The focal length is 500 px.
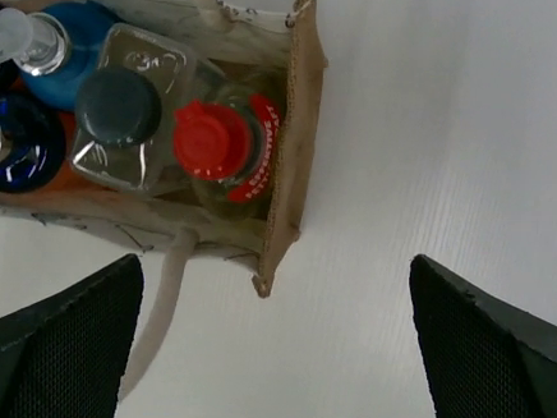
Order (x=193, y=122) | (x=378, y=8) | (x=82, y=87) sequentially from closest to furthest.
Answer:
1. (x=193, y=122)
2. (x=82, y=87)
3. (x=378, y=8)

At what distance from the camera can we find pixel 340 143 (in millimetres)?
381

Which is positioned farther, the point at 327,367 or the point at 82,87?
the point at 327,367

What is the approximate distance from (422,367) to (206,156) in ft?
0.942

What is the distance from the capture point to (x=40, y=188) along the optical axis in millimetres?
272

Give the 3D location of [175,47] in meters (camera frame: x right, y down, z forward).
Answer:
(-0.047, -0.073, 0.226)

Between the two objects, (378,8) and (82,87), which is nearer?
(82,87)

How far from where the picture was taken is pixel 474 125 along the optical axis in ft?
1.212

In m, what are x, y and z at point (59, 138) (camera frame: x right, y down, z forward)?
(-0.117, -0.038, 0.268)

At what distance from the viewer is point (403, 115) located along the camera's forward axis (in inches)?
14.72

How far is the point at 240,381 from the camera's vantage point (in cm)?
40.7

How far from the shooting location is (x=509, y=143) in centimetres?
36.8

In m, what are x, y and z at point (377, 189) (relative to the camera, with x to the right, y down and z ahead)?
(0.076, -0.015, 0.381)

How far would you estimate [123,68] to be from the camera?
21.4 centimetres

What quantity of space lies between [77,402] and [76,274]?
13.03 inches

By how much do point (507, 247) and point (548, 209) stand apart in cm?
4.1

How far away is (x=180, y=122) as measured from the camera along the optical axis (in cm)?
18.7

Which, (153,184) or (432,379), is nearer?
(432,379)

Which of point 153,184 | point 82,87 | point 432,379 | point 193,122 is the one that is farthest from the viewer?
point 153,184

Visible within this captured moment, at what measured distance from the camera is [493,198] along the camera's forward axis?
1.225ft

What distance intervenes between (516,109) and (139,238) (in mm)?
285

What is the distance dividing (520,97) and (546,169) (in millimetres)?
57

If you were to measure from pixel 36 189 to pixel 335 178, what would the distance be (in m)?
0.208
